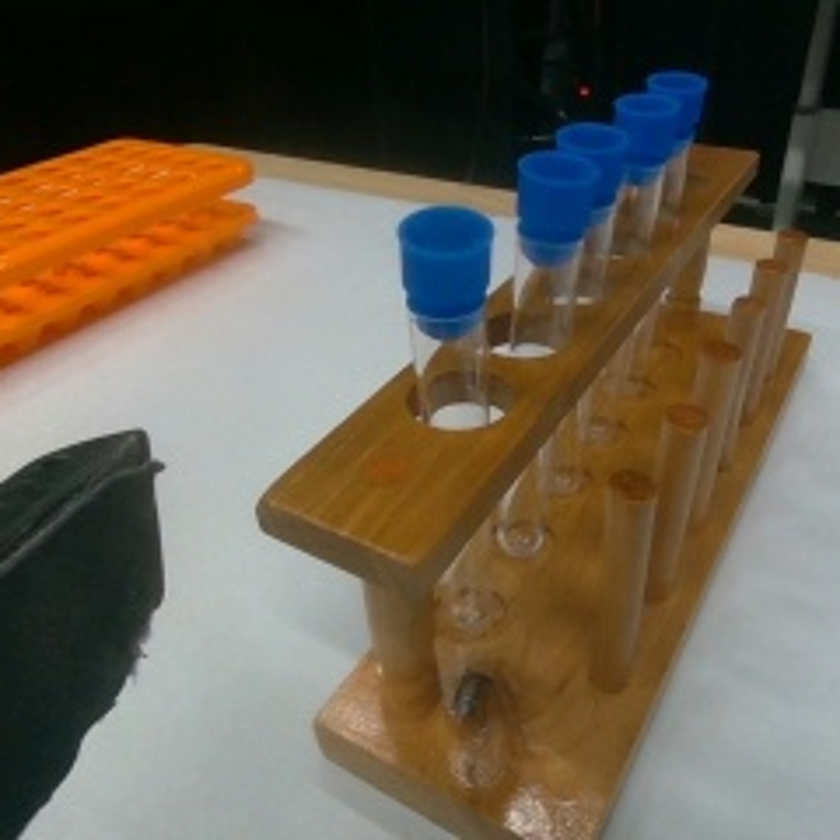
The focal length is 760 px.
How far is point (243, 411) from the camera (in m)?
0.311
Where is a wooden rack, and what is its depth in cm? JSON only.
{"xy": [484, 726], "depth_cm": 17.2}
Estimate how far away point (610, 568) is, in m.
0.160
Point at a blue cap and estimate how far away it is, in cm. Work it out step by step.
Position in the image: (442, 232)
Endpoints: (446, 208), (446, 316)
Size in pixels = 316 - 208 = 108 px
Physical size ≈ 2.0 cm
Distance from the camera = focal length · physical size / size in pixels = 760 · 2.0 / 108 = 14.1 cm
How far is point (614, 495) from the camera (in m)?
0.152
